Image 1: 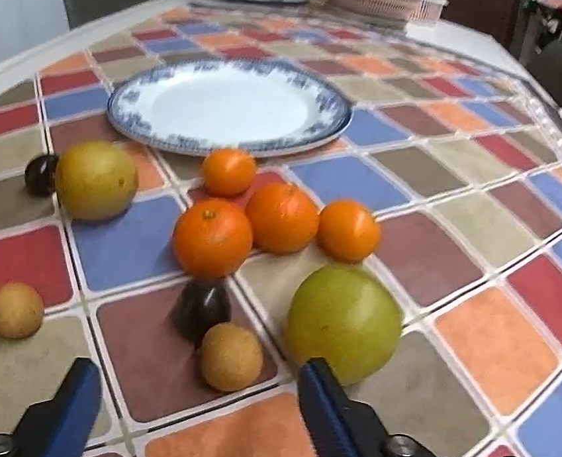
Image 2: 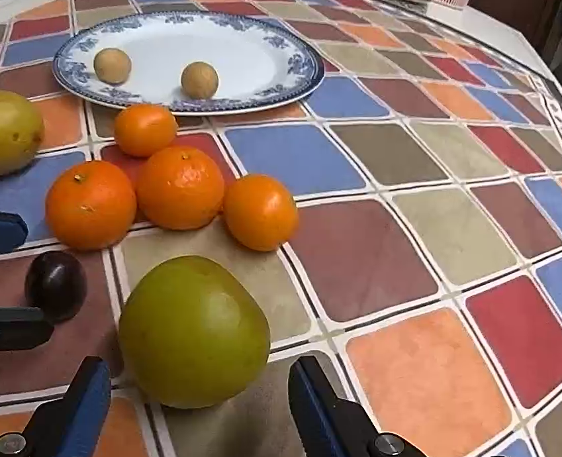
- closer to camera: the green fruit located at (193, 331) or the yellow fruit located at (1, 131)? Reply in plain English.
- In this photo, of the green fruit located at (193, 331) and the yellow fruit located at (1, 131), the one closer to the camera is the green fruit.
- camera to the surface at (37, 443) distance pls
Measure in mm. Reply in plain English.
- The range from the camera to the surface at (37, 443) is 66 millimetres.
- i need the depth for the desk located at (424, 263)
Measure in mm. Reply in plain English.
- The desk located at (424, 263) appears at a camera distance of 204 millimetres.
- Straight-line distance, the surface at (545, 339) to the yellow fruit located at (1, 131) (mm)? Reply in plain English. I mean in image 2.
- A straight line from the surface at (545, 339) to the yellow fruit located at (1, 131) would be 307 millimetres long.
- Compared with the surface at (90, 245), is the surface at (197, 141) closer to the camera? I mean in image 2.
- no
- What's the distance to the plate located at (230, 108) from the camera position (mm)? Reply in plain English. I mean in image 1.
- The image puts the plate located at (230, 108) at a depth of 354 millimetres.
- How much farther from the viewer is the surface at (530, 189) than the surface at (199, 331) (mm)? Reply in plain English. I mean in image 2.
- The offset in depth of the surface at (530, 189) relative to the surface at (199, 331) is 183 millimetres.
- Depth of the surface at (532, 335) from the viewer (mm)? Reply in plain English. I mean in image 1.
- Judging by eye, the surface at (532, 335) is 204 millimetres from the camera.
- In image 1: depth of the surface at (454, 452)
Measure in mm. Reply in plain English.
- The surface at (454, 452) lies at roughly 148 millimetres from the camera.
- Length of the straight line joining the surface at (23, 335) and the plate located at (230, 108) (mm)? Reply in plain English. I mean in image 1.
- Between the surface at (23, 335) and the plate located at (230, 108), the distance is 264 millimetres.
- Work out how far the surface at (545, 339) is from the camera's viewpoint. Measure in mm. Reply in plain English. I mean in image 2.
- Judging by eye, the surface at (545, 339) is 188 millimetres from the camera.
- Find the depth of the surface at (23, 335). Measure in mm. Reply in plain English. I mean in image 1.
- In camera coordinates, the surface at (23, 335) has a depth of 153 millimetres.
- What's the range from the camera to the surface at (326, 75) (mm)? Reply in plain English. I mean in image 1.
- Along the camera's viewing axis, the surface at (326, 75) is 462 millimetres out.
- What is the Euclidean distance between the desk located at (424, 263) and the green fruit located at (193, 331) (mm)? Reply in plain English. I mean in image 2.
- The desk located at (424, 263) and the green fruit located at (193, 331) sit about 140 millimetres from each other.
